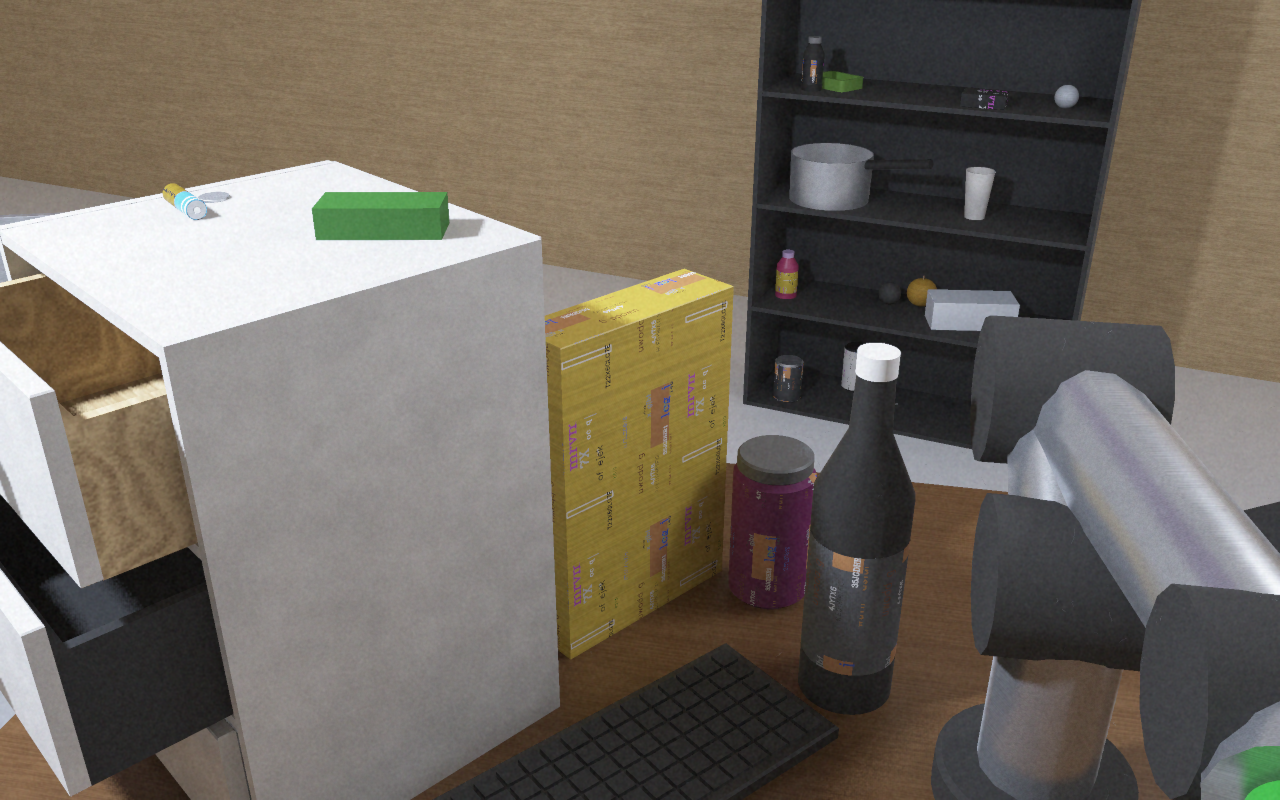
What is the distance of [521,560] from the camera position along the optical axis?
0.82m

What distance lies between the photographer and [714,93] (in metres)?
3.46

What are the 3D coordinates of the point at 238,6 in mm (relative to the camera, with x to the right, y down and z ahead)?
(-1451, -1422, 4074)

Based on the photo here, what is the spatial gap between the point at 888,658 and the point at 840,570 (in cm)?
10.0

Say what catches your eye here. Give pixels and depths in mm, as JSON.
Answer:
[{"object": "box", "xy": [637, 450], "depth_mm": 928}, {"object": "coin", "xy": [214, 197], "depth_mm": 808}]

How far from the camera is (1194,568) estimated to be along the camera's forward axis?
59.7 cm

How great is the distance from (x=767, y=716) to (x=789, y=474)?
20.2cm

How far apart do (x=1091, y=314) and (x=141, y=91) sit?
360.5cm

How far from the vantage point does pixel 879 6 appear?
105.88 inches

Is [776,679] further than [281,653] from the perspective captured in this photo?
Yes

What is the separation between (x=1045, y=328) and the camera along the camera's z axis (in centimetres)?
77.4

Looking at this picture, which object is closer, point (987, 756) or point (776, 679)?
point (987, 756)

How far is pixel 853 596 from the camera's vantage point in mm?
849

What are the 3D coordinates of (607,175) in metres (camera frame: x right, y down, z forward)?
(-0.108, -0.744, 3.735)

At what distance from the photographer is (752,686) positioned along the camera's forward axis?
2.969 feet

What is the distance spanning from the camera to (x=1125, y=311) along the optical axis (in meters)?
3.23

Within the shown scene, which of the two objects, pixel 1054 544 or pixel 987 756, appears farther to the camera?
pixel 987 756

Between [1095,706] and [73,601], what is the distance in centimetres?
70.5
